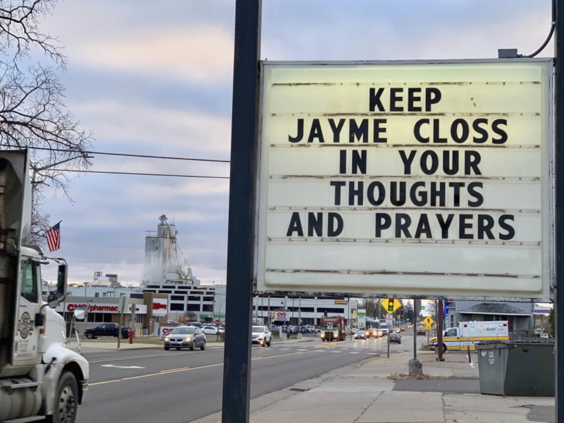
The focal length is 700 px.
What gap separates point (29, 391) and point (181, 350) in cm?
3131

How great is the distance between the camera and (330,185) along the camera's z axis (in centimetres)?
531

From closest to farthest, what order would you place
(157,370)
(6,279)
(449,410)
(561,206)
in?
(561,206) < (6,279) < (449,410) < (157,370)

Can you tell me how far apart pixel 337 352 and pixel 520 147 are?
43789 millimetres

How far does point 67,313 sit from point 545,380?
70776mm

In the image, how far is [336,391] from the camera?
59.9ft

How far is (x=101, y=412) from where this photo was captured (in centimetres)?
1393

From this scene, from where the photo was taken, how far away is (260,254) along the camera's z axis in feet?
17.4

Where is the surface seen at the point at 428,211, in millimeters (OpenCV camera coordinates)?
(1077, -2, 5177)

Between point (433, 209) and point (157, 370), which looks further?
point (157, 370)

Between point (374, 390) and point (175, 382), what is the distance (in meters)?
5.85

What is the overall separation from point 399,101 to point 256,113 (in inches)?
42.3

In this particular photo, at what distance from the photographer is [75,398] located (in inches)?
432

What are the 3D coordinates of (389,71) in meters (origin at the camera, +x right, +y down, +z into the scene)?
(0.81, -1.05, 5.30)

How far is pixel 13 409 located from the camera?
30.7ft

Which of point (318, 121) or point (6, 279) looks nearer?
point (318, 121)

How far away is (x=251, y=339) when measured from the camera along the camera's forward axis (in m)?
5.02

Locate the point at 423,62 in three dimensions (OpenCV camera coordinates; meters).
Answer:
(1.06, -1.12, 5.25)

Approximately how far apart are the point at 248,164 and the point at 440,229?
1480mm

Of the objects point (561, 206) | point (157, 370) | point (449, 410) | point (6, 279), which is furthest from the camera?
point (157, 370)

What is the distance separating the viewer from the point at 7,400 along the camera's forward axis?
9209mm

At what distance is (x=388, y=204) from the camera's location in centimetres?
521

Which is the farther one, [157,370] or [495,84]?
[157,370]
